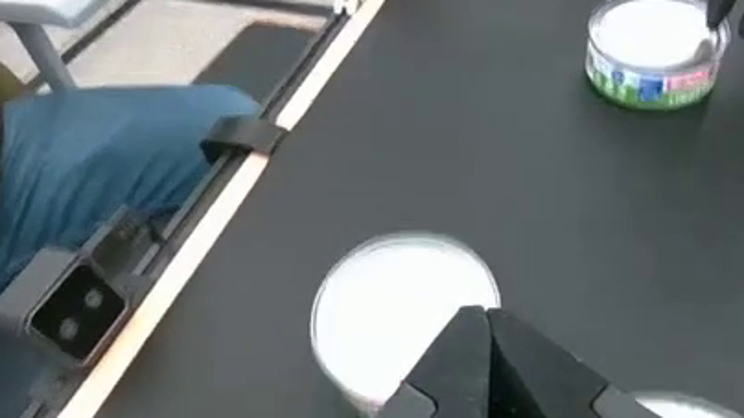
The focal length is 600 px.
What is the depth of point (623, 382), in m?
0.272
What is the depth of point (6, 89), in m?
0.828
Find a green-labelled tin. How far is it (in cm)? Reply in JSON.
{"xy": [656, 50], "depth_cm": 36.5}
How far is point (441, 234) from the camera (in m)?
0.336
